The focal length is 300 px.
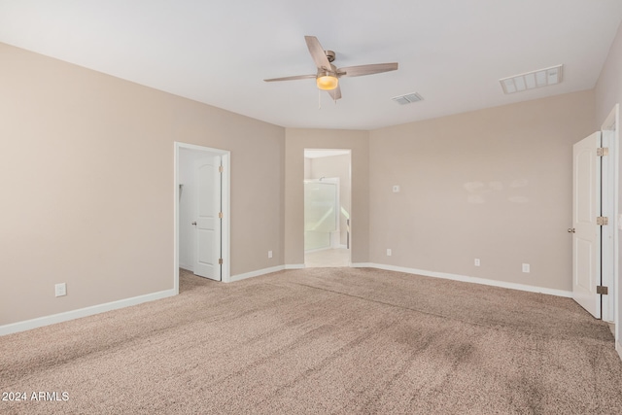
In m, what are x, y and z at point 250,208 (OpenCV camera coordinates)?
(-1.00, 0.02, 4.97)

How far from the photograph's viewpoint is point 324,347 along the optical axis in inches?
96.2

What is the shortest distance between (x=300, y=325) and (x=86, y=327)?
2056mm

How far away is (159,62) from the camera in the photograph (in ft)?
9.96

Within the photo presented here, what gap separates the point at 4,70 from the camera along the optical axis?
267 centimetres

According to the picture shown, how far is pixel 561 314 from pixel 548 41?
2.74m

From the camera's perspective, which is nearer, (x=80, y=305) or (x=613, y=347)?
(x=613, y=347)

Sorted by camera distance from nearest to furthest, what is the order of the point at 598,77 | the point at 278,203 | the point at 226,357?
the point at 226,357, the point at 598,77, the point at 278,203

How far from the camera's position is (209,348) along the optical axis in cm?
244

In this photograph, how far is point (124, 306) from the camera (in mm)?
3436

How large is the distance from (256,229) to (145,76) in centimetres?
268

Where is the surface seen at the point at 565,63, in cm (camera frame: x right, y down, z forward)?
(258, -146, 304)

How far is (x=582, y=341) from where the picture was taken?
8.37 ft

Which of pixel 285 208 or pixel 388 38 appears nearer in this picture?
pixel 388 38

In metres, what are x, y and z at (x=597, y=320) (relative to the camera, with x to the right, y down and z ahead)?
(2.92, 1.15, 3.06)

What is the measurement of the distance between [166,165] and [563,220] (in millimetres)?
5184

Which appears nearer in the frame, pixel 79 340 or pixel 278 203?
pixel 79 340

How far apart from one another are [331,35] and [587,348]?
10.8ft

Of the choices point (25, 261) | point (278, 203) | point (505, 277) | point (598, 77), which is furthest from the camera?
point (278, 203)

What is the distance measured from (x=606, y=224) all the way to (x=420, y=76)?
2401 millimetres

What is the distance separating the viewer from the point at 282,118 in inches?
194

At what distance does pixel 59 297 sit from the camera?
2998mm

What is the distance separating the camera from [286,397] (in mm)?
1805
